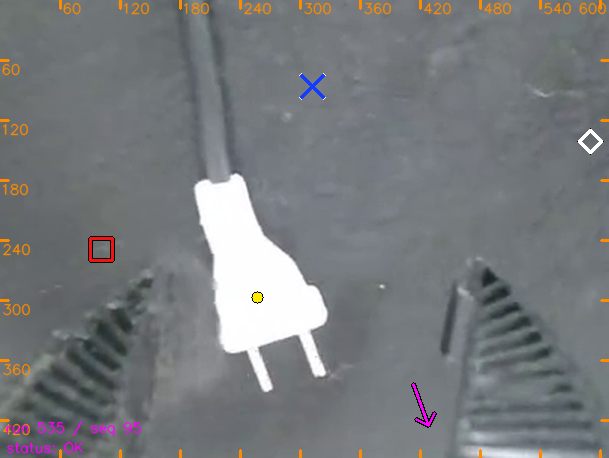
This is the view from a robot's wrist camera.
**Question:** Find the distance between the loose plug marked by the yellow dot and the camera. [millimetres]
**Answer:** 156 mm

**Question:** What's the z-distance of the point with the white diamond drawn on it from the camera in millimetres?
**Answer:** 147 mm

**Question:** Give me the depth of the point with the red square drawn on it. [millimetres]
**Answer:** 144 mm

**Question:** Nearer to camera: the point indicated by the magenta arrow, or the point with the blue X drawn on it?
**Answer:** The point with the blue X drawn on it

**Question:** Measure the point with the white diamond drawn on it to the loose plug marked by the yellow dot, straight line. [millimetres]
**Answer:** 78 mm

